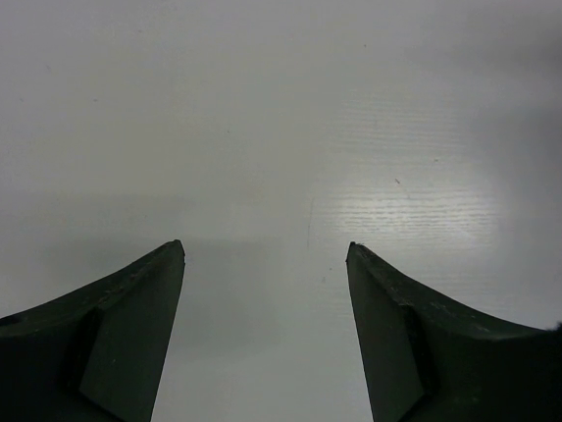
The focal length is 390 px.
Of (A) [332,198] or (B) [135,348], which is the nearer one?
(B) [135,348]

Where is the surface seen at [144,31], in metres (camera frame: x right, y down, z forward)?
(-0.106, -0.139, 0.294)

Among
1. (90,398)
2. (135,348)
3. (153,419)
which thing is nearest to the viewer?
(90,398)

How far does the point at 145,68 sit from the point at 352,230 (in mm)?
202

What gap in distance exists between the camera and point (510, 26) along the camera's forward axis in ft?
0.977

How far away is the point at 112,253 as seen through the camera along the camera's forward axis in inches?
11.39

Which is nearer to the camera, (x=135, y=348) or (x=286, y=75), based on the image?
(x=135, y=348)

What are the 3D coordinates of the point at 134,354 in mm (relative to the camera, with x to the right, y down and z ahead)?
(-39, 38, 102)

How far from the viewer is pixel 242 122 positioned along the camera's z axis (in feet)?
0.962

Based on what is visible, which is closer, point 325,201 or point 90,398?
point 90,398

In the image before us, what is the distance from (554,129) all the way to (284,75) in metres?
0.215

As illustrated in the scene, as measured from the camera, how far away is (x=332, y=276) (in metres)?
0.291

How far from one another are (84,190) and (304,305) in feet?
0.615

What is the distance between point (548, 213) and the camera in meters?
0.294

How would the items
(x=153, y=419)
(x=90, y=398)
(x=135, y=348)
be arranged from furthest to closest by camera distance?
(x=153, y=419), (x=135, y=348), (x=90, y=398)

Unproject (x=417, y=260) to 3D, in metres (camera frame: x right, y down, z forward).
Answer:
(0.104, 0.038, 0.292)

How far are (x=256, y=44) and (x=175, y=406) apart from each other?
0.281m

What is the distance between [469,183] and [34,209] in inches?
13.09

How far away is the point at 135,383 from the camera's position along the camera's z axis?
10.3cm

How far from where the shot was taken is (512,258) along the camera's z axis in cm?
29.2

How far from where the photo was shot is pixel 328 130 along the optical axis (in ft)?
0.964

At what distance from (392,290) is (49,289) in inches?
11.09

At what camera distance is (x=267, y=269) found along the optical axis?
29.0 cm
